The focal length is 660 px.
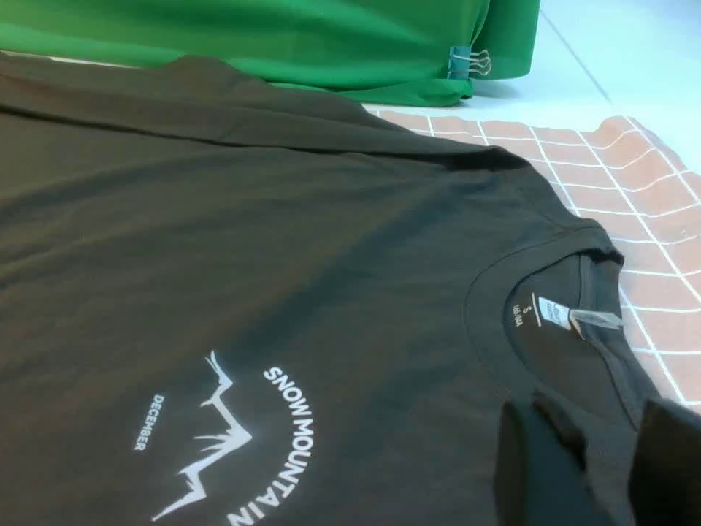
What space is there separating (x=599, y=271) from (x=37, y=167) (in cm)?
37.3

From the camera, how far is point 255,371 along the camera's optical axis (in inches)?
12.82

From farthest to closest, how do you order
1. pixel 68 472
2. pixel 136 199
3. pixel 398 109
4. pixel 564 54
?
pixel 564 54, pixel 398 109, pixel 136 199, pixel 68 472

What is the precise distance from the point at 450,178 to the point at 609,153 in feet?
0.546

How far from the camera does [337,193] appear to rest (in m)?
0.479

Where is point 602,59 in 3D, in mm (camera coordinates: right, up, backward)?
(304, 245, -806)

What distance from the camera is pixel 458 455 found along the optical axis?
0.243 metres

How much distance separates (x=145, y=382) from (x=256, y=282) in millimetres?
95

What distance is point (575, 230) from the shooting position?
14.23 inches

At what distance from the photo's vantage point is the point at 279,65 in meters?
0.638

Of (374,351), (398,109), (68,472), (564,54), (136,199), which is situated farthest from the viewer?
(564,54)

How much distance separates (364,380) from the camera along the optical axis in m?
0.315

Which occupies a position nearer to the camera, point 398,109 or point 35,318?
point 35,318

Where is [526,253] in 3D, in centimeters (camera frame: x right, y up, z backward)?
(8.9, 0.5, -33.8)

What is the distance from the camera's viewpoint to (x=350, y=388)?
0.314 meters

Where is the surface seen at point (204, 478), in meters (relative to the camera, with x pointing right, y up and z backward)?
(-0.060, -0.088, -0.270)

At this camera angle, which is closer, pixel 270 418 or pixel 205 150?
pixel 270 418

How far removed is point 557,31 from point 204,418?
78.2 centimetres

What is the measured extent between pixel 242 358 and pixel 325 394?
48mm

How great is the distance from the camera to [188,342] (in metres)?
0.337

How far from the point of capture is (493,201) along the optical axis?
19.38 inches

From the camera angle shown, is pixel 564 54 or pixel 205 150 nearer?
pixel 205 150

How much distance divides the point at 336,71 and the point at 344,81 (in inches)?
0.46
